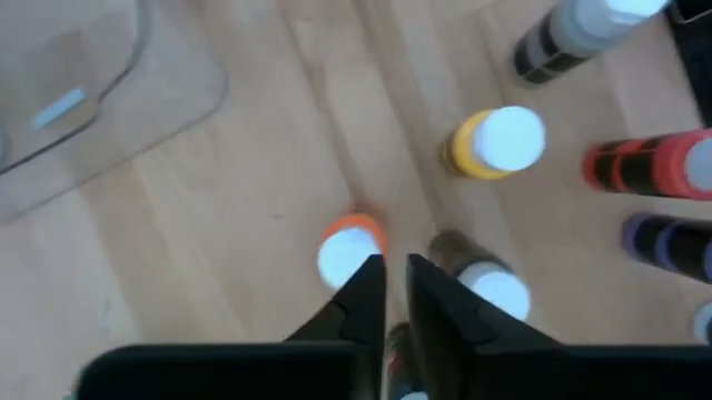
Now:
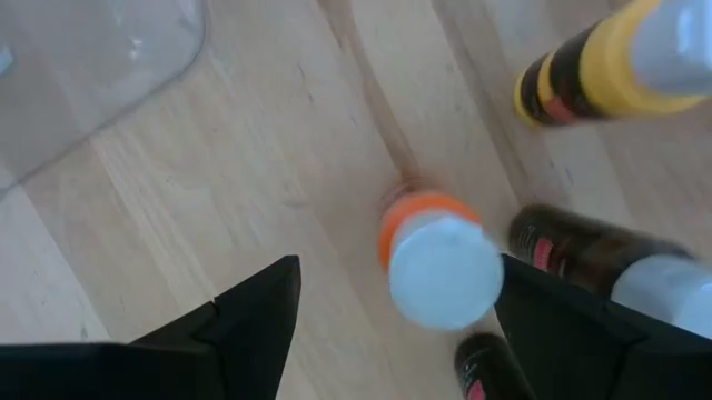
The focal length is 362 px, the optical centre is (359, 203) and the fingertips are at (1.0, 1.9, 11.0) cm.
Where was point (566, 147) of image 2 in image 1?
[471, 193]
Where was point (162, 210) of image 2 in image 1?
[181, 211]
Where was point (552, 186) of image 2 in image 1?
[461, 218]
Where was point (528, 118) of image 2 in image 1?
[443, 169]
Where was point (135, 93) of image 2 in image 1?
[170, 129]
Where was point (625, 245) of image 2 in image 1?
[473, 254]
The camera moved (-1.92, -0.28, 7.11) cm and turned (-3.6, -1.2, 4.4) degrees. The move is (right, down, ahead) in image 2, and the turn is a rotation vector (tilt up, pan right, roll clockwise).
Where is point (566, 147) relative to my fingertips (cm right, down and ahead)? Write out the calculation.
In image 1: (471, 193)
Lens distortion: small
With the camera's turn undone = (471, 193) rotated by (3.6, 1.2, -4.4) degrees = (478, 161)
Parallax in x = 478 - 566 = -88 px
Pixels from centre = 478 - 359 = 119 px
Depth = (focal length * move right - pixels from centre * move ahead) / parallax = (362 * (-1.92) - 119 * 7.11) / (-88) = (-695.04 - 846.09) / (-88) = -1541.13 / (-88) = 17.5 cm
Right of the camera: about 10.2 cm
Down from the camera: about -2.8 cm
Offset = (right, down, depth) - fingertips = (10.2, -2.8, 17.5) - (1.0, 1.9, 11.0) = (9.2, -4.7, 6.5) cm
Is that point where the fingertips would close? no
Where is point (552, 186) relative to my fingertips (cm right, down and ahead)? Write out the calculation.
In image 1: (461, 218)
Lens distortion: small
With the camera's turn undone = (461, 218) rotated by (3.6, 1.2, -4.4) degrees = (469, 187)
Parallax in x = 469 - 552 = -83 px
Pixels from centre = 469 - 359 = 110 px
Depth = (focal length * move right - pixels from centre * move ahead) / parallax = (362 * (-1.92) - 110 * 7.11) / (-83) = (-695.04 - 782.1) / (-83) = -1477.14 / (-83) = 17.8 cm
Right of the camera = (x - centre x) * depth / focal length = (552 - 359) * 17.8 / 362 = 9.5 cm
Down from the camera = (y - centre y) * depth / focal length = (186 - 203) * 17.8 / 362 = -0.8 cm
Offset = (right, down, depth) - fingertips = (9.5, -0.8, 17.8) - (1.0, 1.9, 11.0) = (8.5, -2.7, 6.8) cm
Is that point where the fingertips would close? no
